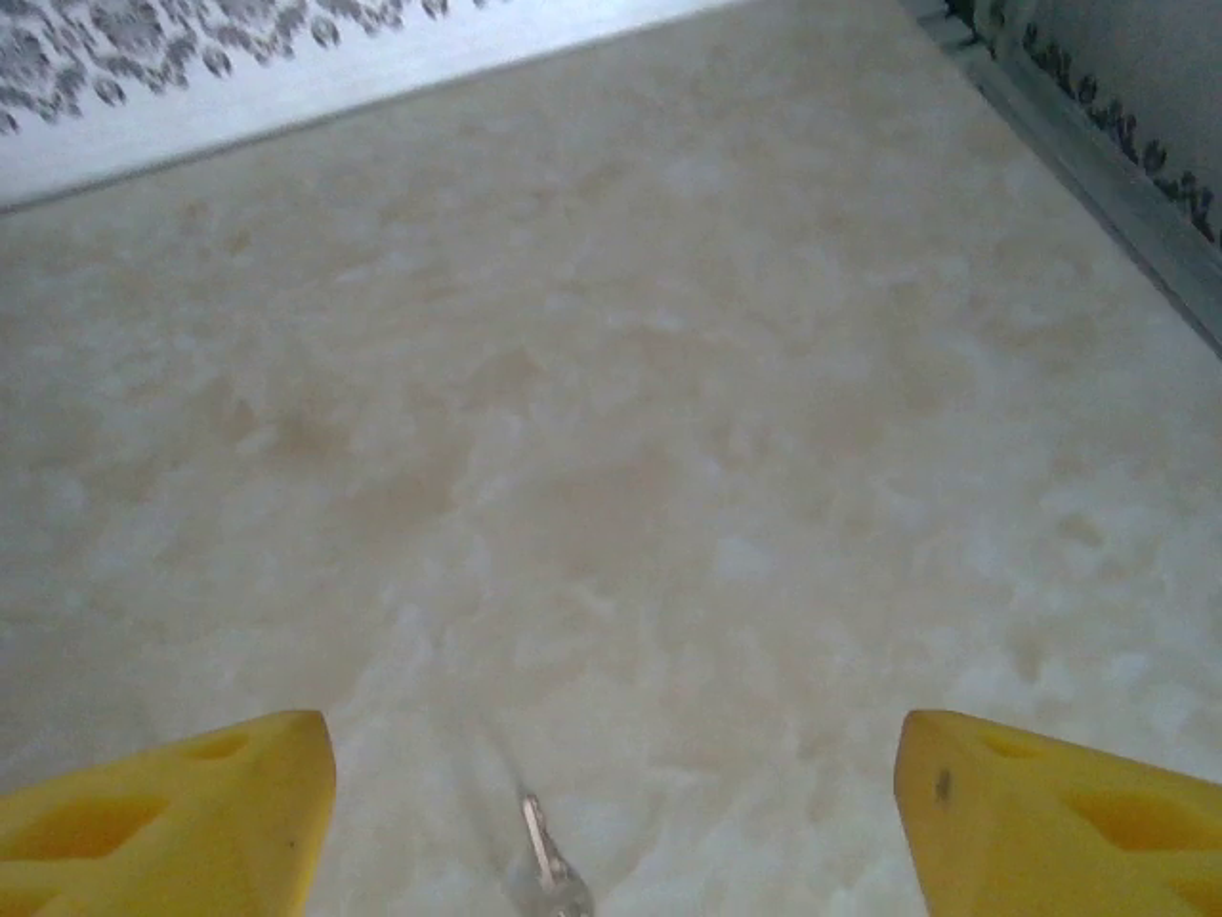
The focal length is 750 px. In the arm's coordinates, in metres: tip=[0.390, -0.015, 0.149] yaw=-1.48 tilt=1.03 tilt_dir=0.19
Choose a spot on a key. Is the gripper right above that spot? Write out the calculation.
Key: pixel (545, 860)
Going straight down, the gripper lands at: (692, 860)
Error right in the image ≈ -0.042 m
Error up in the image ≈ 0.000 m
Image right, in the arm's axes = (cos(yaw), sin(yaw)) = (cos(-1.48), sin(-1.48)) = (0.091, -0.996)
Image up, in the arm's axes = (-sin(yaw), cos(yaw)) = (0.996, 0.091)
Move = error right * image right + error up * image up = -0.042 * (0.091, -0.996) + 0.000 * (0.996, 0.091) = (-0.004, 0.042) m
New position = tip + move = (0.390, -0.015) + (-0.004, 0.042) = (0.386, 0.027) m
Length of the move = sqrt((-0.004)^2 + 0.042^2) = 0.042 m
Lined up (within 0.02 m)? 0.042 >= 0.02, so no
